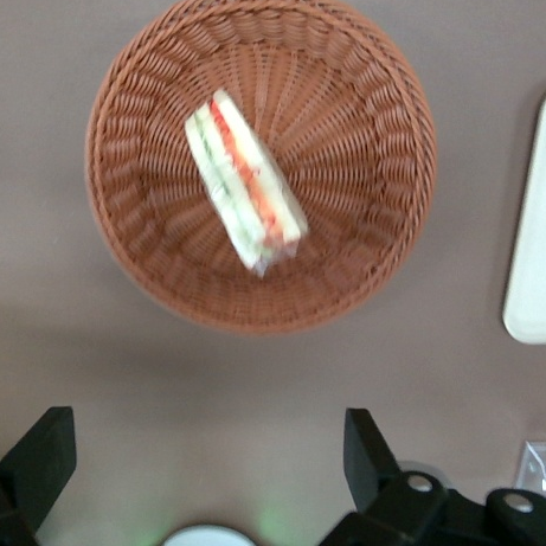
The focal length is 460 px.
Reaching the basket @ [327, 90] means the fingers travel 8.3 cm right, 16.4 cm up and 26.0 cm forward.
